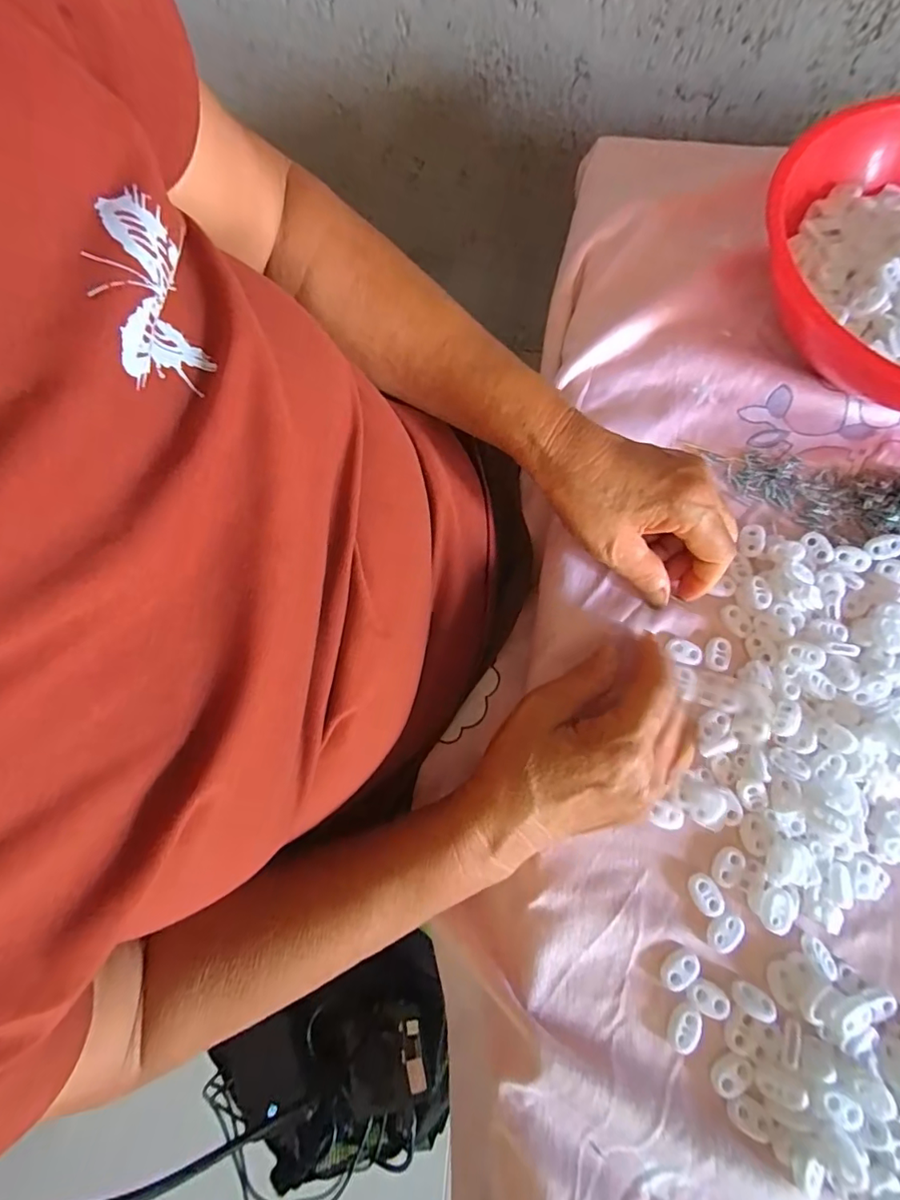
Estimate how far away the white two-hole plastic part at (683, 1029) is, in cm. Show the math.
Opposite edges: (685, 1004), (685, 1055)
True span ≈ 2.7 cm
Apparent span = 1055 − 1004 = 51 px
Focal length ≈ 520 px
Depth = focal length × true span / apparent span = 520 × 2.7 / 51 = 27.5 cm
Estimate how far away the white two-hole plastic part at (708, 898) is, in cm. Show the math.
Opposite edges: (693, 875), (720, 916)
True span ≈ 2.7 cm
Apparent span = √((720 − 693)² + (916 − 875)²) = 49 px
Depth = focal length × true span / apparent span = 520 × 2.7 / 49 = 28.7 cm
